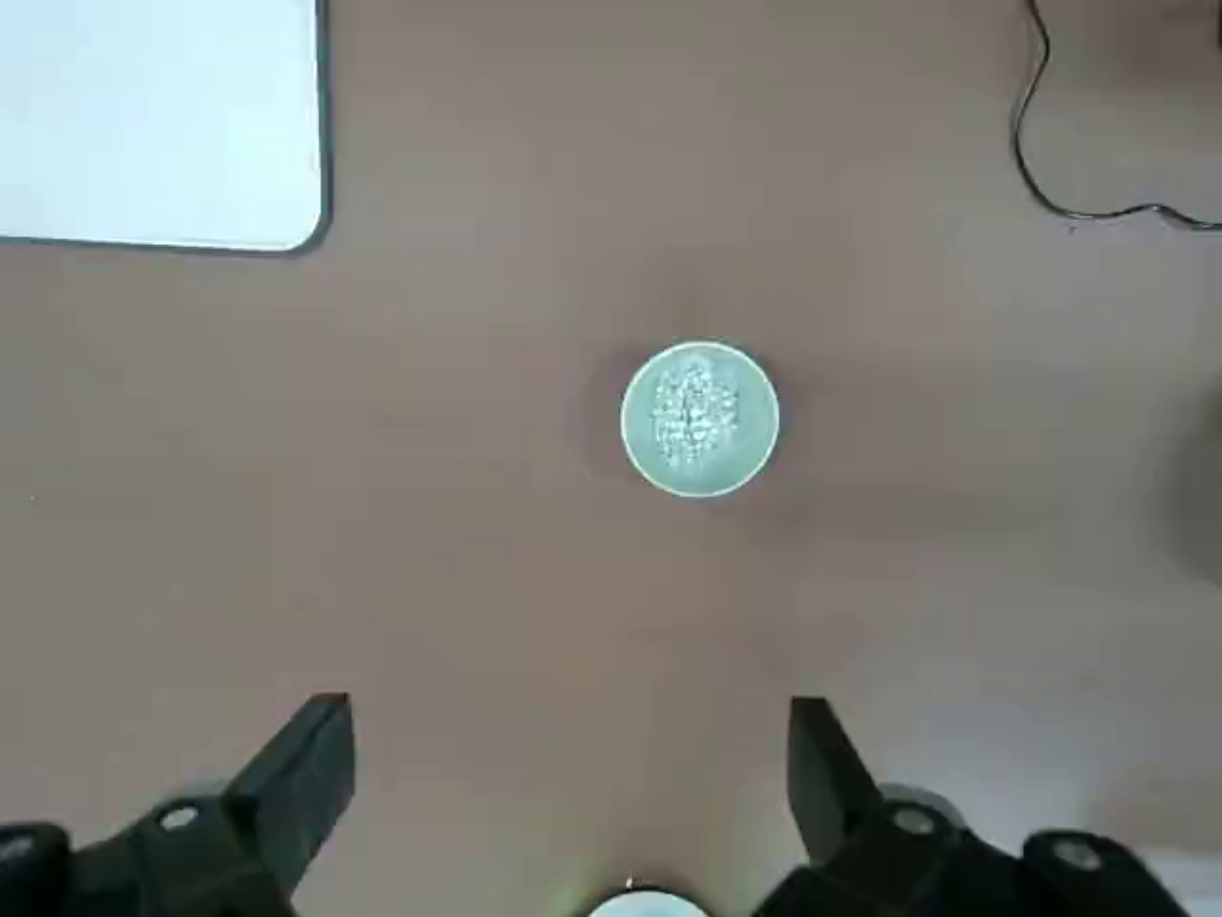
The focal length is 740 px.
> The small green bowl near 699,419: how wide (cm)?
Roughly 12.9 cm
